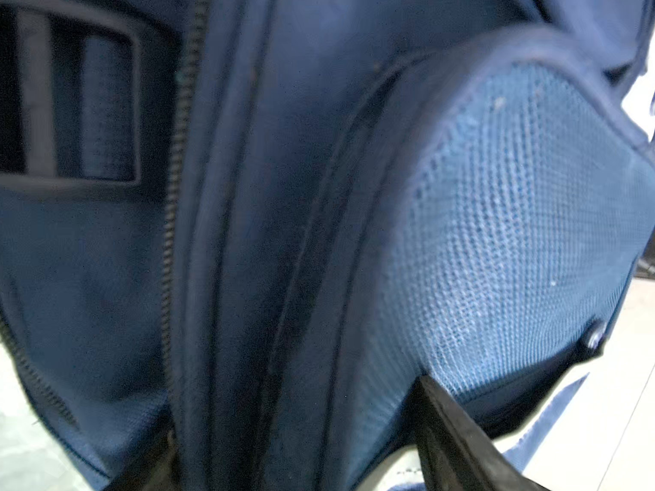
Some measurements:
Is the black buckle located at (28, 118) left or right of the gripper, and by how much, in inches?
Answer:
left: 2.2
